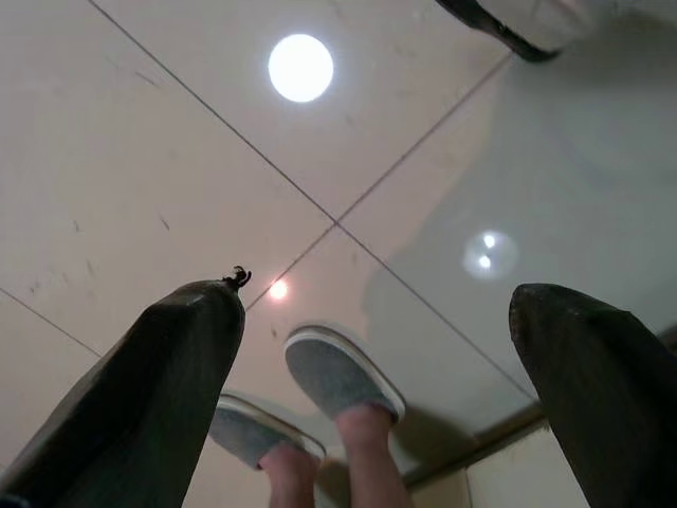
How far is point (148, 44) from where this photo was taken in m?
0.542

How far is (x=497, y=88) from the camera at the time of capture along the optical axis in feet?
1.718

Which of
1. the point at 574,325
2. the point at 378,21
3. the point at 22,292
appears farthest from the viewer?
the point at 22,292

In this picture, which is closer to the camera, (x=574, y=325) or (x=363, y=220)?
(x=574, y=325)

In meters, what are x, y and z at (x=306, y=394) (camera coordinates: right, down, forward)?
(-0.063, 0.247, 0.754)

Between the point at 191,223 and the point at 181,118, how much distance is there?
15.3 centimetres

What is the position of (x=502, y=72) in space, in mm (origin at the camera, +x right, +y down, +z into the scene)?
(192, -215, 512)

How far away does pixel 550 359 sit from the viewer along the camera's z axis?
8.5 centimetres

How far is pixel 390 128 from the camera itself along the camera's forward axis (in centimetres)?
56.1

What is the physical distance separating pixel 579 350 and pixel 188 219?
0.629 m

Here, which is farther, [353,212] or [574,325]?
[353,212]

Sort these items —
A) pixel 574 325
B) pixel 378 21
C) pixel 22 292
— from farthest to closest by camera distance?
pixel 22 292 > pixel 378 21 > pixel 574 325

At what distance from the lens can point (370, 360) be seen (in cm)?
72.0

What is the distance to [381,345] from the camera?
0.700 meters

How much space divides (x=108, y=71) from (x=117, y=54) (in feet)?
0.088

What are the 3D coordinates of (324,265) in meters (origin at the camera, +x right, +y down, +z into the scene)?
(-0.027, 0.019, 0.649)

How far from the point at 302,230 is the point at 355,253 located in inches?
3.39

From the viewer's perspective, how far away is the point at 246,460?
2.822 feet

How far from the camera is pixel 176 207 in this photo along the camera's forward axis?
2.077 ft

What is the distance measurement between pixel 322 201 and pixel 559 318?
1.776 ft

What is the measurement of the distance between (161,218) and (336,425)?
0.465m

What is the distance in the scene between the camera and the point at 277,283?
26.35 inches

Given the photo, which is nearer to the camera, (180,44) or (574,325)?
(574,325)
